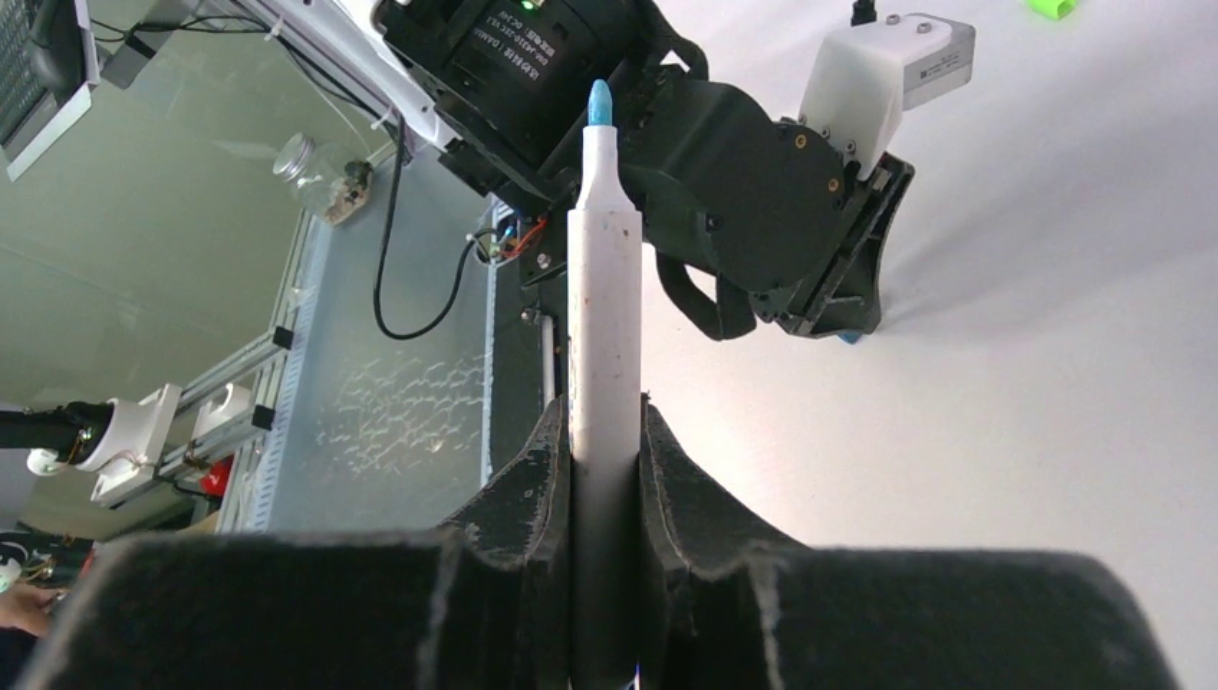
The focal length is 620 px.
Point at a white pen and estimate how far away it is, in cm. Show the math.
Pixel: (603, 301)
Endpoints: (568, 385), (639, 385)
Size in the image = 639 - 568 = 71 px
Real size ~ 1.3 cm
Distance from the camera = focal length * real size / size in the image = 620 * 1.3 / 71 = 11.4 cm
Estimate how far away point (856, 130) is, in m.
0.277
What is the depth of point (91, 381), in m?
1.779
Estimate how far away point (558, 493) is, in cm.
9.1
